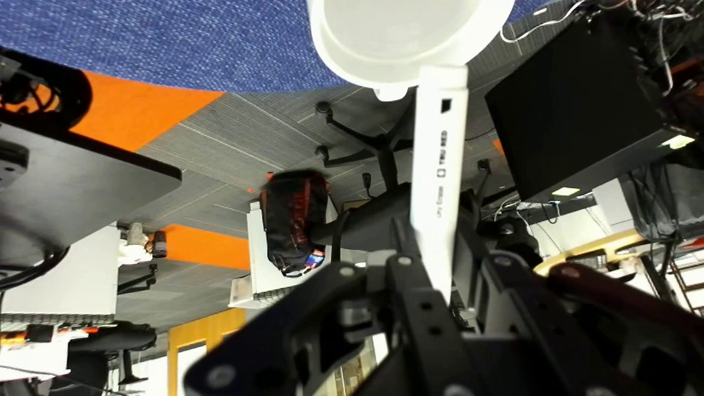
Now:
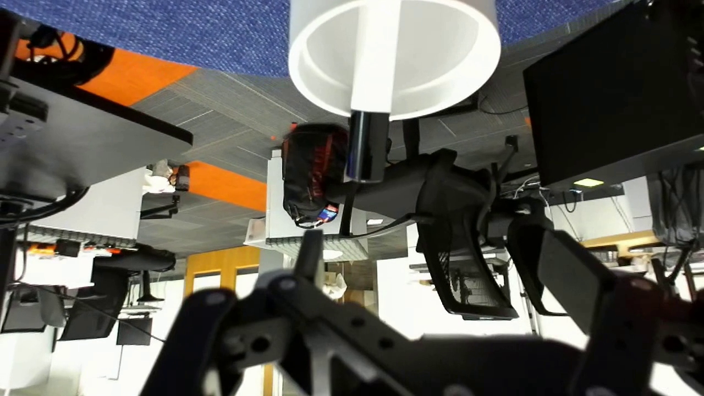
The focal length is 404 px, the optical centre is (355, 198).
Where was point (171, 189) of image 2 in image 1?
[148, 257]
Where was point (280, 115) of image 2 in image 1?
[256, 166]
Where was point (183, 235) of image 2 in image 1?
[163, 306]
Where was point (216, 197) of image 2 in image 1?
[196, 260]
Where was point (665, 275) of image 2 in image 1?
[657, 274]
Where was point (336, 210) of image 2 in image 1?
[323, 254]
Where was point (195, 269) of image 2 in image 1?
[178, 342]
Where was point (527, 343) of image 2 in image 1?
on the gripper
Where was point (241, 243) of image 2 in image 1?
[226, 306]
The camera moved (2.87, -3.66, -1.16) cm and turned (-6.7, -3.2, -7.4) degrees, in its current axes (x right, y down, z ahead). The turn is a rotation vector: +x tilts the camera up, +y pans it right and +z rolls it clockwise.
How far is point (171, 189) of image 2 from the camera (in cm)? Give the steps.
Same point in image 1: (148, 257)
Lens distortion: small
With the camera's turn undone = (148, 257) rotated by (6.7, 3.2, 7.4) degrees = (174, 184)
Disparity in y = 184 − 189 = -5 px, too small to triangulate
Depth ≈ 293.1 cm
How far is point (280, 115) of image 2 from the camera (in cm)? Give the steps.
Same point in image 1: (256, 166)
Lens distortion: small
With the camera's turn undone = (256, 166) rotated by (6.7, 3.2, 7.4) degrees = (286, 107)
Disparity in y = 107 − 115 = -8 px, too small to triangulate
Depth ≈ 209.9 cm
